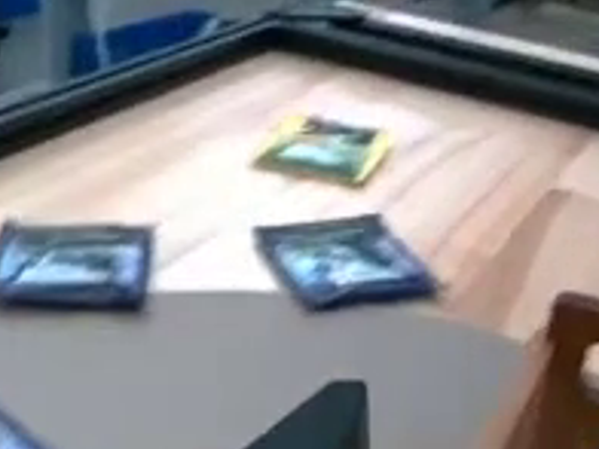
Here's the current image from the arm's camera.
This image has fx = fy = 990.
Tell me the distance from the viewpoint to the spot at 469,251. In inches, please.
18.5
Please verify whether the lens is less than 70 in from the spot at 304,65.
Yes
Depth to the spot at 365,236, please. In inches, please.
18.3
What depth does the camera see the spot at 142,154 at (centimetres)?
54.4
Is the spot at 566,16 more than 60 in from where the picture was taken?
Yes
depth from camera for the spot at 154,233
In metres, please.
0.462
